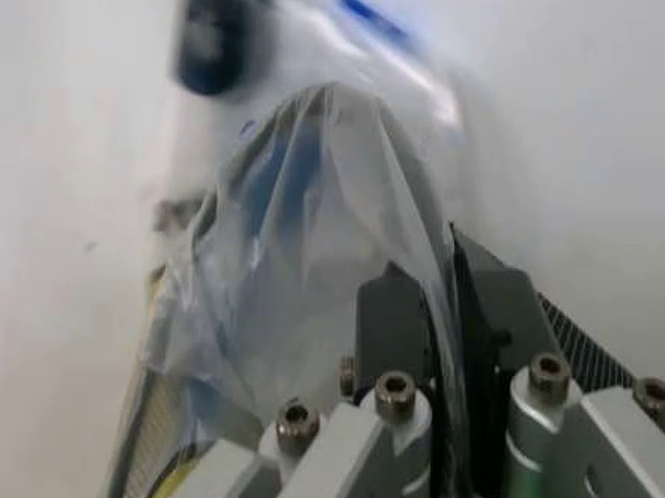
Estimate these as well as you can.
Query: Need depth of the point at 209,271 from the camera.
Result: The camera is 9.1 inches from the point at 209,271.
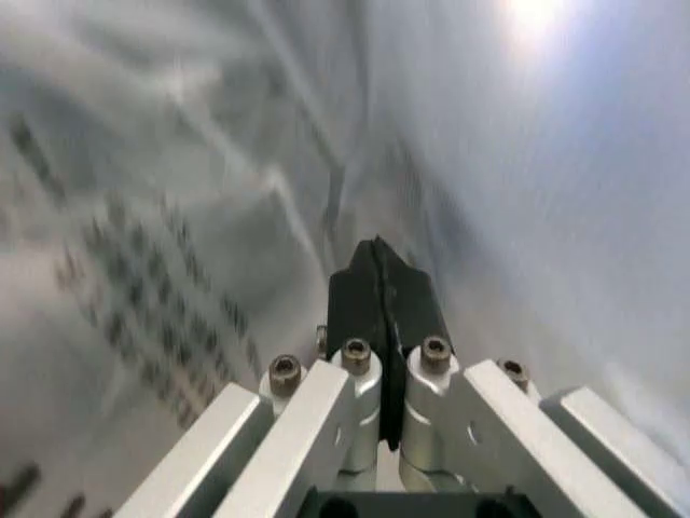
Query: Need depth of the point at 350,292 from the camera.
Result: The camera is 4.7 inches from the point at 350,292.
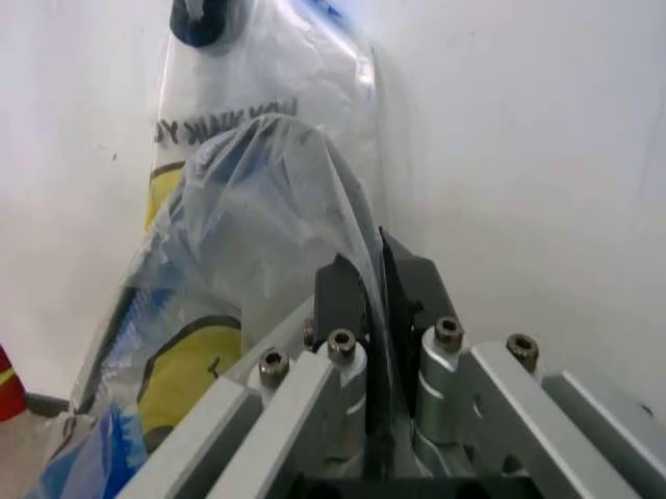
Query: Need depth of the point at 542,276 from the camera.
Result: The camera is 14.1 inches from the point at 542,276.
